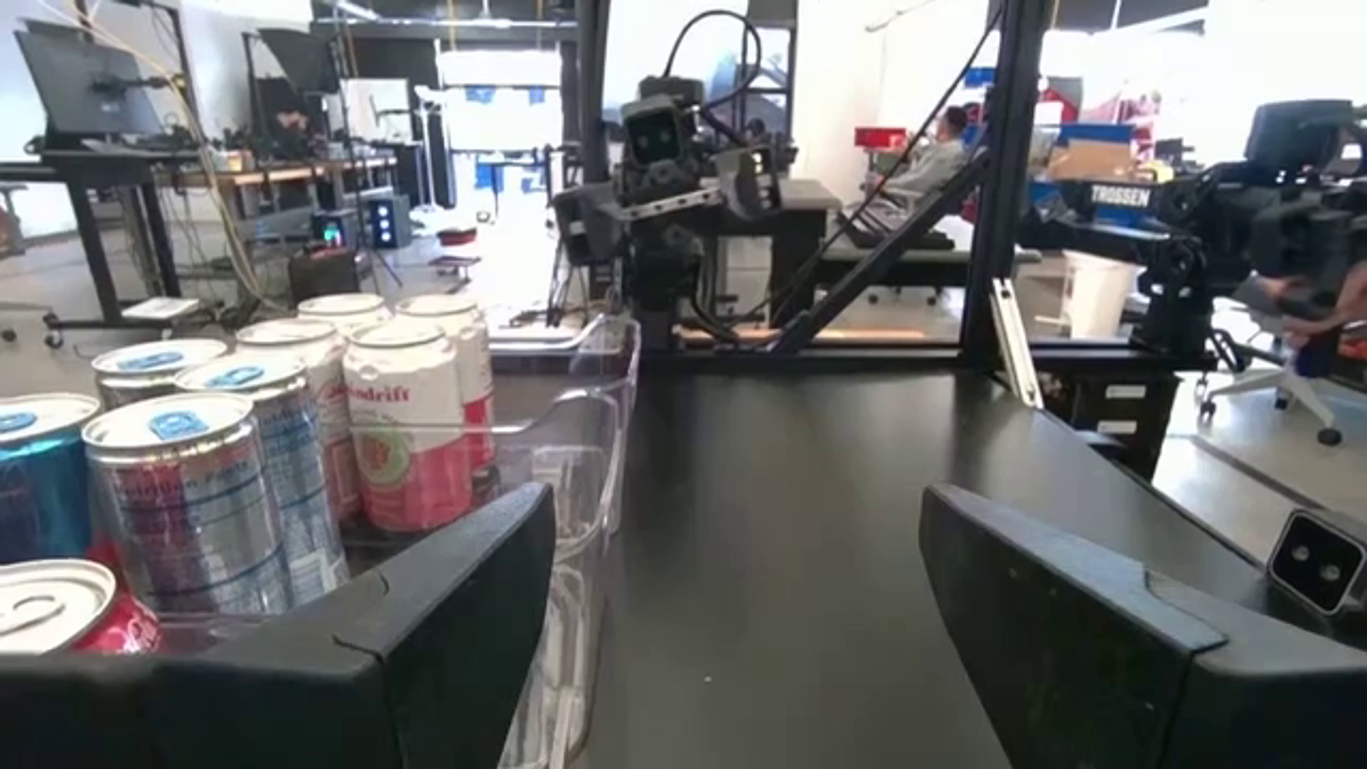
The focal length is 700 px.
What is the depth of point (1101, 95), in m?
3.306
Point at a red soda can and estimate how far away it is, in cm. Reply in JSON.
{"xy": [69, 609], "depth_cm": 17.0}
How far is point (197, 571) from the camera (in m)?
0.252
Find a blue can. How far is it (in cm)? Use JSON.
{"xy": [45, 488], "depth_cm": 23.4}
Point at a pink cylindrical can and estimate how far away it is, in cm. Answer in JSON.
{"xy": [400, 366], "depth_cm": 39.1}
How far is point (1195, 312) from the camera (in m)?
0.786
